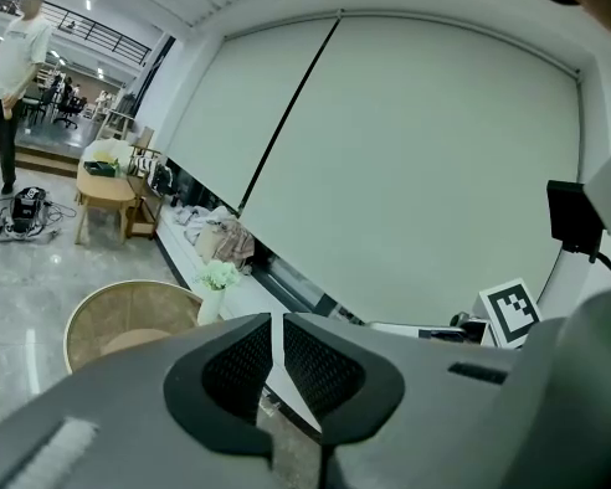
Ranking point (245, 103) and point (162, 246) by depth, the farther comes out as point (162, 246).
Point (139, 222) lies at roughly one hundred thirty-nine centimetres from the camera.
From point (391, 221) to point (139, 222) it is two hundred seven centimetres.
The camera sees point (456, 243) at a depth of seventy-five centimetres.
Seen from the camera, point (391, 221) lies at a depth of eighty-seven centimetres.
